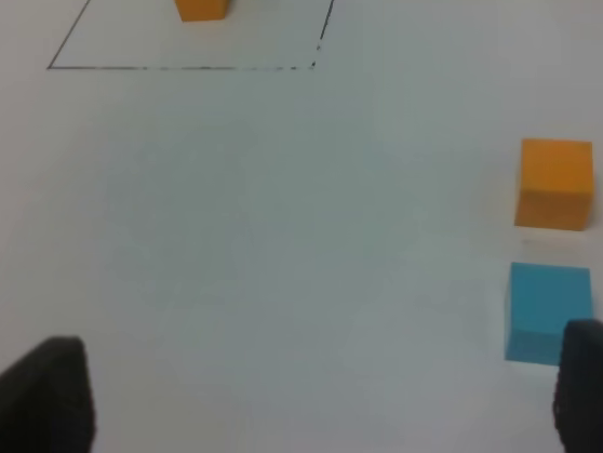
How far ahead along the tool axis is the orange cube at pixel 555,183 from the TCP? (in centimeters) around 23.9 centimeters
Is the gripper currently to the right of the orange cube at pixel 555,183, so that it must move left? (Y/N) N
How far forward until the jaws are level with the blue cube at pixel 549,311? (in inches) around 7.0 inches
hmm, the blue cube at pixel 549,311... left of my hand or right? right
